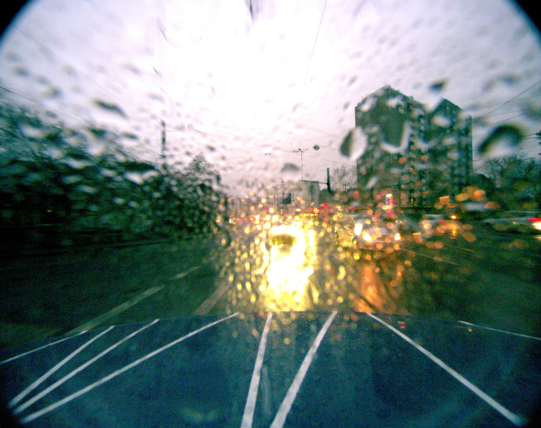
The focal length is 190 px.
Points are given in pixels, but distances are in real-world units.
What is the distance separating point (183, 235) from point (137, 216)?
11754 millimetres

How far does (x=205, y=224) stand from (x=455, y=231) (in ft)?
71.6

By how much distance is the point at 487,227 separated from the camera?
1626cm

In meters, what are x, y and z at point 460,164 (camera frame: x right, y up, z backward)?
(73.79, 20.25, -74.22)

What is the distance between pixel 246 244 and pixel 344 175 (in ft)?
164

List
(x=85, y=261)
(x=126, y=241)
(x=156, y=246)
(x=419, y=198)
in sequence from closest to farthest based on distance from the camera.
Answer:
(x=85, y=261) < (x=156, y=246) < (x=126, y=241) < (x=419, y=198)

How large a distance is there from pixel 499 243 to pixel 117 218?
30665mm

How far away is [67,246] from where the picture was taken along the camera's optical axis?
1145 centimetres

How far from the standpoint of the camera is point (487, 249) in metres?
8.81

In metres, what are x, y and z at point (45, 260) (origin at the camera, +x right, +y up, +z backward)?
(-11.11, -2.16, -9.34)

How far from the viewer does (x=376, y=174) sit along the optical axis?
6501cm

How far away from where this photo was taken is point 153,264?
734cm

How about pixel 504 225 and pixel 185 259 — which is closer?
pixel 185 259

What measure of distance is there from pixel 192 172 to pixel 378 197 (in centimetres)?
6325

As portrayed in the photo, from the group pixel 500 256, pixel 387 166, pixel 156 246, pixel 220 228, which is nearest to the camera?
pixel 500 256

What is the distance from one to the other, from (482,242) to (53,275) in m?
19.8

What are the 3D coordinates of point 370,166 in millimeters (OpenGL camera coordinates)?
(34902, 17590, -67158)

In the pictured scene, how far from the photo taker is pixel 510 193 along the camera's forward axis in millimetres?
68112

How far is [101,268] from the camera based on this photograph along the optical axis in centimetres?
684

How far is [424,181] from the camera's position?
69.2 m

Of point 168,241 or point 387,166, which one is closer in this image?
point 168,241

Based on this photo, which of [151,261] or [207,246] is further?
[207,246]

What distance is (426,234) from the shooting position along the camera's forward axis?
50.8 feet
